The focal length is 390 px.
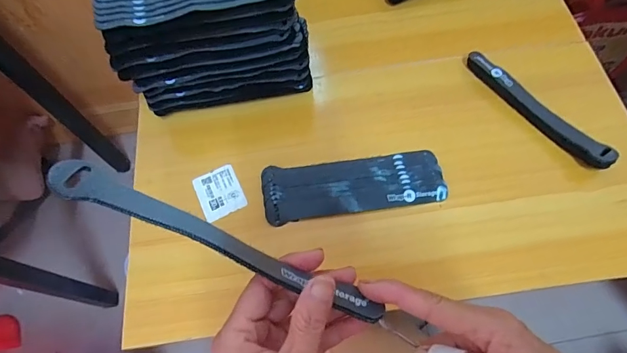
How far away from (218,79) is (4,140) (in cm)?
72.5

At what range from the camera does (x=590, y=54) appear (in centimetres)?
50.1

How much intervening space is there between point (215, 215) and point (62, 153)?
89.5 centimetres

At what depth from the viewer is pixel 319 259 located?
9.62 inches

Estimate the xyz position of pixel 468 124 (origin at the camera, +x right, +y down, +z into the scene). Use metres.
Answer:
(0.188, -0.062, 0.473)

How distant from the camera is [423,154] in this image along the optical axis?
17.93 inches

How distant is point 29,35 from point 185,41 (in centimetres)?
55.2

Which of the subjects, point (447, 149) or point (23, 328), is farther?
point (23, 328)

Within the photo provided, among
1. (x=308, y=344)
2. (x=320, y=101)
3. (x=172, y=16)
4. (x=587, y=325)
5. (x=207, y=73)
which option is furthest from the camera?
(x=587, y=325)

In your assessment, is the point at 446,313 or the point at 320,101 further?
the point at 320,101

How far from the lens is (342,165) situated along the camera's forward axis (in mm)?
456

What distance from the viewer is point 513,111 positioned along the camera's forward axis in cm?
47.5

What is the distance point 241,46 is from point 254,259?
28.2cm

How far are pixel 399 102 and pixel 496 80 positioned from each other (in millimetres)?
121

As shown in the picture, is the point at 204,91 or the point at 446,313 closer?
the point at 446,313

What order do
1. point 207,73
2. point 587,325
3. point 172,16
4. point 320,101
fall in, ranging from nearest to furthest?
point 172,16, point 207,73, point 320,101, point 587,325

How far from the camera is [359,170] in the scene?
1.476 feet

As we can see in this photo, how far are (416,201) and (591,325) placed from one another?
0.700 metres

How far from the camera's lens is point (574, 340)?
851 millimetres

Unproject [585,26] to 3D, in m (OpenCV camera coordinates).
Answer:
(0.597, -0.329, 0.857)

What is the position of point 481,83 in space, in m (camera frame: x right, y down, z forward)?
(0.211, -0.117, 0.490)

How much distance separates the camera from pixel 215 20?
402mm

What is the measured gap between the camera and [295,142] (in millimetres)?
476
